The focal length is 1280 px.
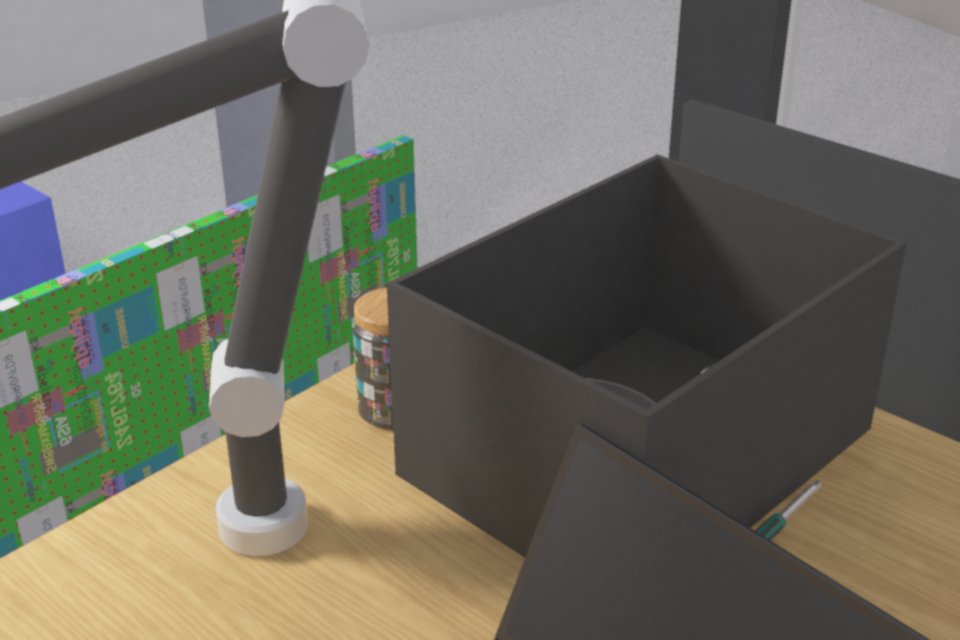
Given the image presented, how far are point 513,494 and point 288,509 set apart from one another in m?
0.209

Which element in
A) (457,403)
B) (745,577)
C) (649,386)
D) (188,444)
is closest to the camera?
(745,577)

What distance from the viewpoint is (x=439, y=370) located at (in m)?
1.155

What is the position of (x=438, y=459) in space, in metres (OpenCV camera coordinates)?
(-0.039, 0.132, 1.211)

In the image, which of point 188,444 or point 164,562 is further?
point 188,444

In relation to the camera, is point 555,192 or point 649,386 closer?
point 649,386

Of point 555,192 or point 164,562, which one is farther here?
point 555,192

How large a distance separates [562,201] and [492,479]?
311 mm

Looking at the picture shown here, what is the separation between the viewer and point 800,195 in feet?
5.690

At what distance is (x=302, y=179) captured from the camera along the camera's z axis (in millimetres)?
1004

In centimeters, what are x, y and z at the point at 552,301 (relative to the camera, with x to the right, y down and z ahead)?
(7.7, -2.0, 135.2)

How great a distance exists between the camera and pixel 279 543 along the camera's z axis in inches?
45.99

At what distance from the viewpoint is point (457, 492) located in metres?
1.209

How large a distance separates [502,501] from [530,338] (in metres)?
0.238

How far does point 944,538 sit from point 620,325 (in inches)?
17.12

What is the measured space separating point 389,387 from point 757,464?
37.8 centimetres

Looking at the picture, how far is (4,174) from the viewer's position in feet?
2.998

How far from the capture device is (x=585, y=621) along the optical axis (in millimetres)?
1008

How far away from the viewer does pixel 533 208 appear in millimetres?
3639

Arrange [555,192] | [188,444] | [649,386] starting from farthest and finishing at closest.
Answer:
1. [555,192]
2. [188,444]
3. [649,386]

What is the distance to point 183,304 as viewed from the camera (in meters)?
1.533

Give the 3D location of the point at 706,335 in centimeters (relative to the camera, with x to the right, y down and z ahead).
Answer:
(25.6, 1.8, 144.7)

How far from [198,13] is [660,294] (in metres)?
3.464
